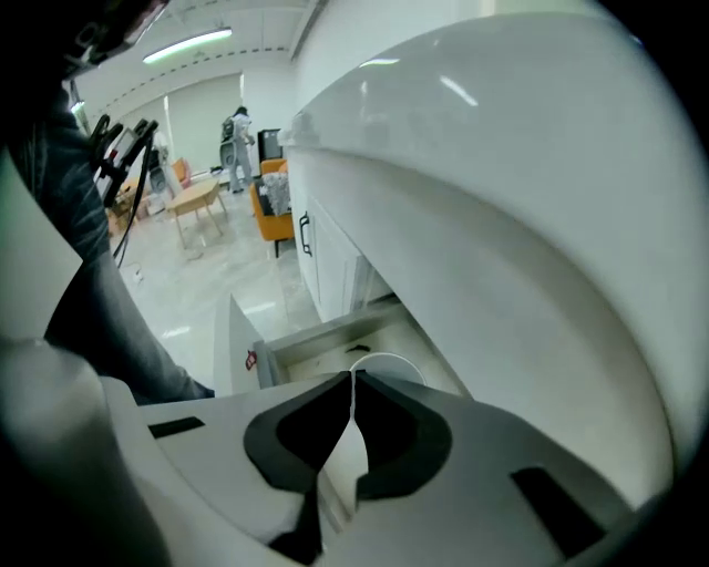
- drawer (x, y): 317,341
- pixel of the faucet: not in the image
